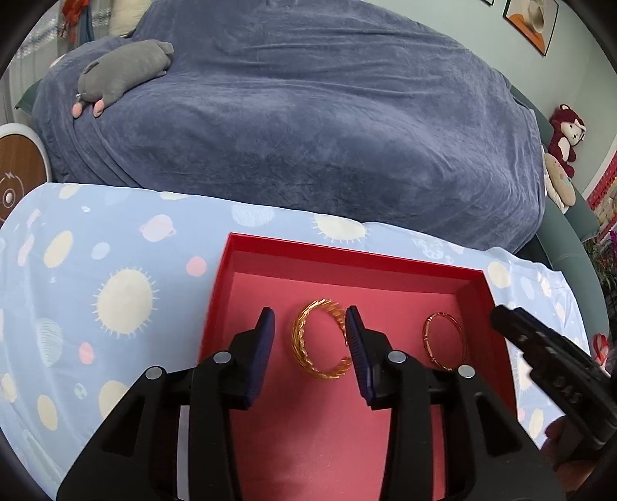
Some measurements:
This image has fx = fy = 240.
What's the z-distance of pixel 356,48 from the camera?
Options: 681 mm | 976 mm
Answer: 681 mm
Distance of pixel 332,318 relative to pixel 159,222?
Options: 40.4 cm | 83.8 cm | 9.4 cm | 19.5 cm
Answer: 19.5 cm
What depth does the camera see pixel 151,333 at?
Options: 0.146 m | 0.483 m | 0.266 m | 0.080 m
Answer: 0.146 m
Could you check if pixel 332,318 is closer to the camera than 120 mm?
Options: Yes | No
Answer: No
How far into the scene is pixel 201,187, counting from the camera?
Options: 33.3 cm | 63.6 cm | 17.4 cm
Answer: 63.6 cm
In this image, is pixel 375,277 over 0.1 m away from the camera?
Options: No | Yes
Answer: Yes
